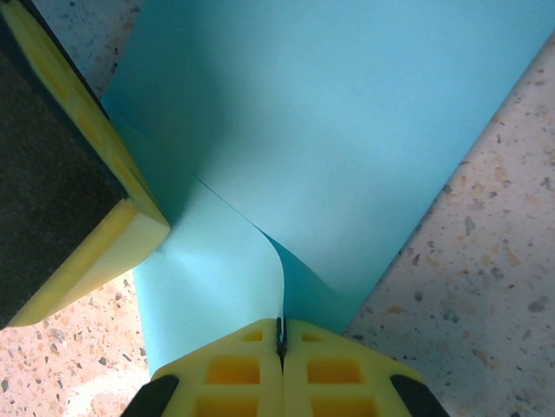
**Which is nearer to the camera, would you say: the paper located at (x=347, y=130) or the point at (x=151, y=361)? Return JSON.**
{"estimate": "paper located at (x=347, y=130)"}

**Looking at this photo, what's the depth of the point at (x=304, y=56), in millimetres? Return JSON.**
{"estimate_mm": 88}

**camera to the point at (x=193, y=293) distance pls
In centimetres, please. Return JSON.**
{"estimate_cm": 10.2}

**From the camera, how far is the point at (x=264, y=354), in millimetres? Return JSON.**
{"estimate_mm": 71}

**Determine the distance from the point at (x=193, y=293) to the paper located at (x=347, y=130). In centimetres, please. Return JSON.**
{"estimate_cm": 6.4}

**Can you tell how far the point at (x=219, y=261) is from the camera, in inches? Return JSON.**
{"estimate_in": 3.9}

